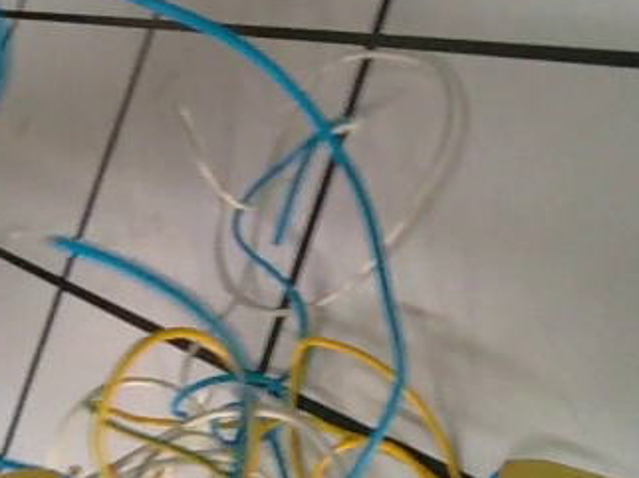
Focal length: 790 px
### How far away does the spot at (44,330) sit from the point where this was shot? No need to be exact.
277 millimeters

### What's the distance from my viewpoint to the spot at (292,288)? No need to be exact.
212 millimeters

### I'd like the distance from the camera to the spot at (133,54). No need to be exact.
284 millimeters

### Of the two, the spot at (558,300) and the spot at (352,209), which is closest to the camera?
the spot at (558,300)

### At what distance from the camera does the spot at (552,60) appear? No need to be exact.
188 millimeters

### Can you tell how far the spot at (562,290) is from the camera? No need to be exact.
175 millimeters

